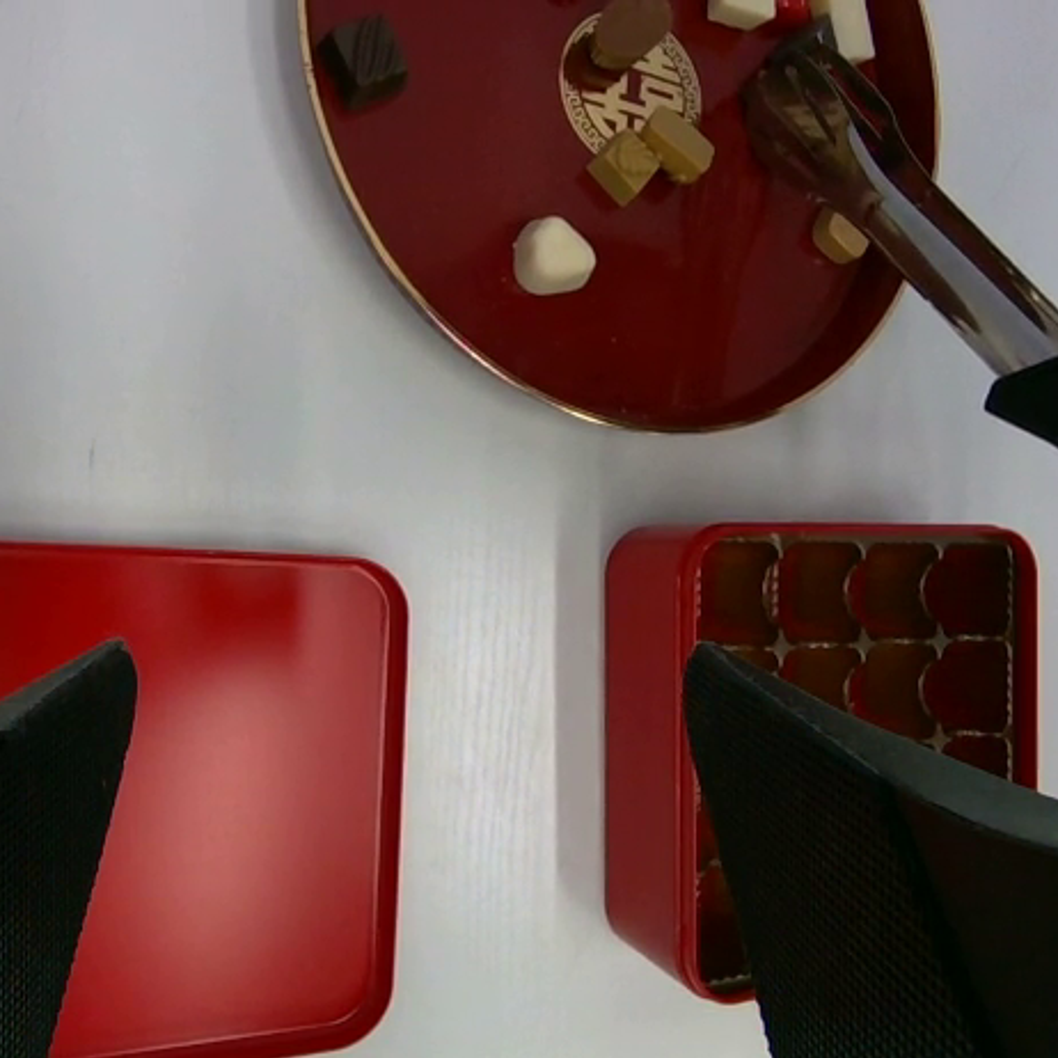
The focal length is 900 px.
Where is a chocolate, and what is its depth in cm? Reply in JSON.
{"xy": [362, 56], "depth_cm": 32.8}
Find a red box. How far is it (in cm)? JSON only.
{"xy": [901, 624], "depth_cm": 38.1}
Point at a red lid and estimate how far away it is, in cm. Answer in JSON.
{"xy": [239, 926], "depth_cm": 33.0}
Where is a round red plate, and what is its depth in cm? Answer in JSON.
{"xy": [713, 319], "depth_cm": 39.6}
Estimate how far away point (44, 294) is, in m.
0.308
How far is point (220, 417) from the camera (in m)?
0.329
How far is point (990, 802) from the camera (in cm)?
8.2
